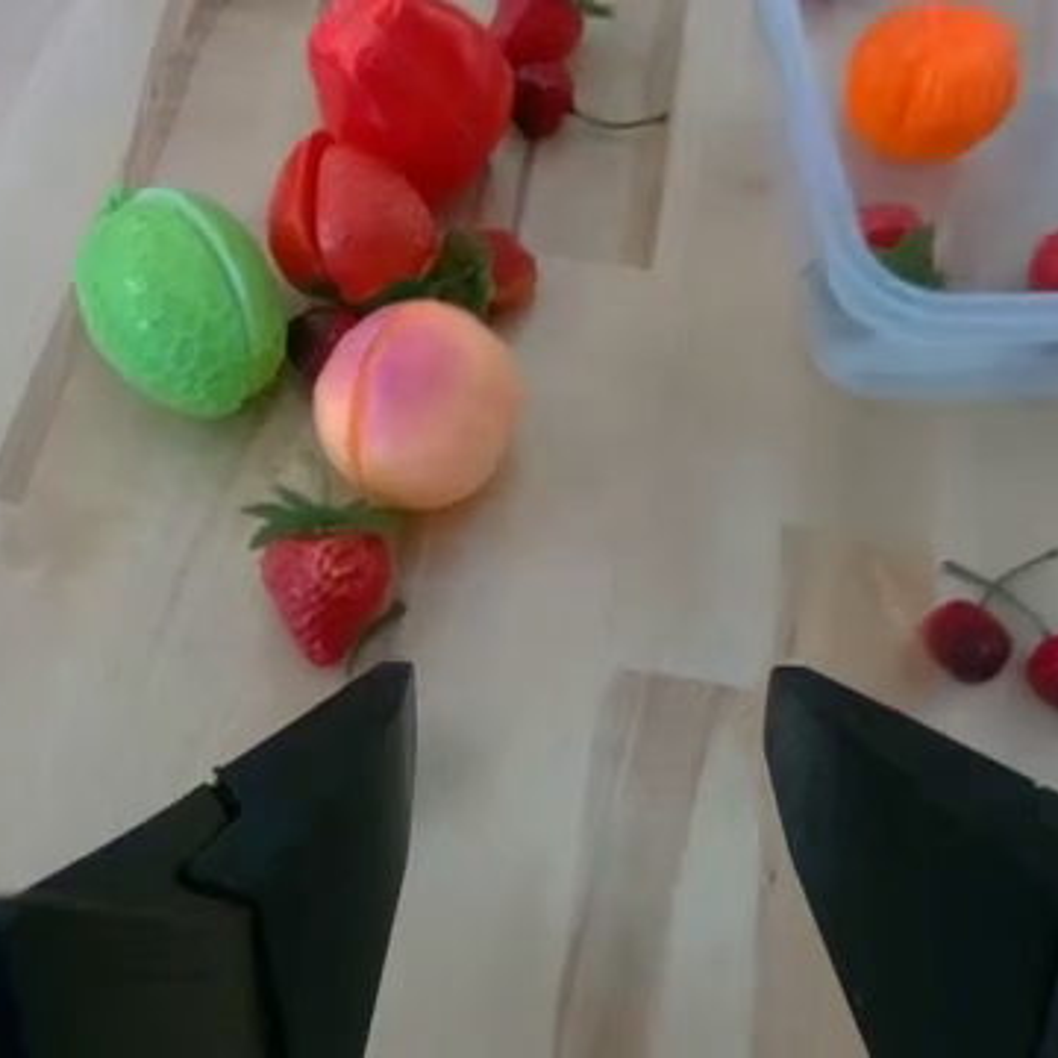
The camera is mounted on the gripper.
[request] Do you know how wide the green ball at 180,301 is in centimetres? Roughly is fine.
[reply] 6cm
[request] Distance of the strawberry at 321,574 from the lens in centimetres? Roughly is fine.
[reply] 23cm
